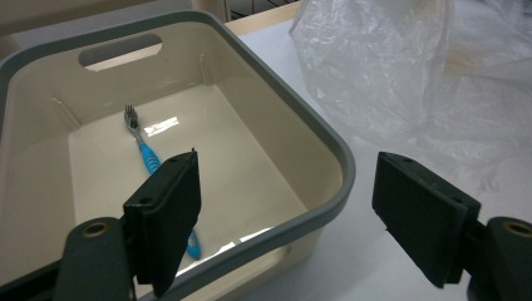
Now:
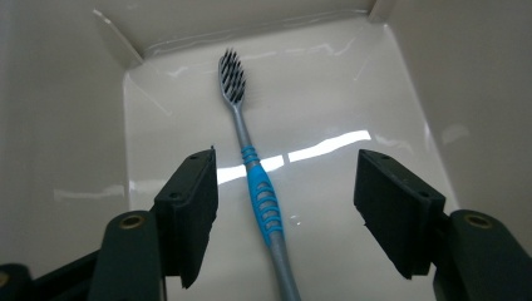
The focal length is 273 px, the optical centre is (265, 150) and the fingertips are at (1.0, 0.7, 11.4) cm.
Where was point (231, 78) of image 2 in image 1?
[130, 116]
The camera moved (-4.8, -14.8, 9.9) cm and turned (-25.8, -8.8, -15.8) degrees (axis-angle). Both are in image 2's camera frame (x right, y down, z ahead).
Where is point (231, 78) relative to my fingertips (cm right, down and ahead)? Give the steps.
Same point in image 1: (130, 116)
Lens distortion: small
With the camera's turn undone = (130, 116) rotated by (25.8, 8.8, 15.8) degrees = (192, -56)
Disparity in y = -56 - 78 = -134 px
Pixels from centre = -56 - 150 = -206 px
Depth = (focal length * move down - pixels from centre * move ahead) / disparity = (273 * (-14.8) - (-206) * 9.9) / (-134) = (-4040.4 - (-2039.4)) / (-134) = -2001 / (-134) = 14.9 cm
Right of the camera = (x - centre x) * depth / focal length = (231 - 265) * 14.9 / 273 = -1.9 cm
Down from the camera = (y - centre y) * depth / focal length = (78 - 150) * 14.9 / 273 = -3.9 cm
Offset = (right, down, depth) - fingertips = (-1.9, -3.9, 14.9) - (1.0, 0.7, 11.4) = (-2.9, -4.6, 3.5) cm
Would closing now pinch that exact spot? no
